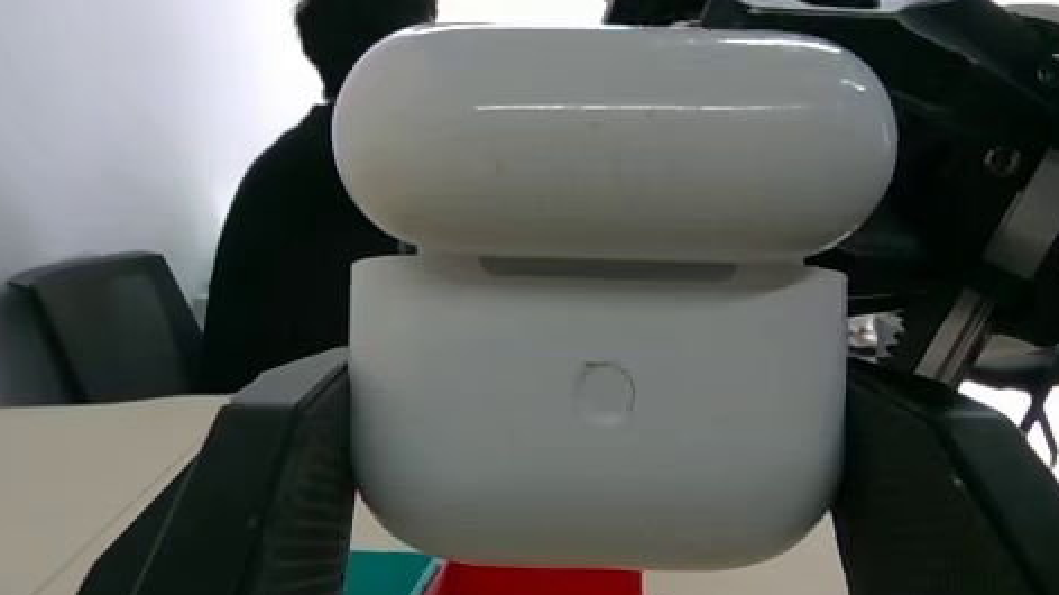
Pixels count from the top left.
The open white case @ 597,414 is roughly 49 mm across.
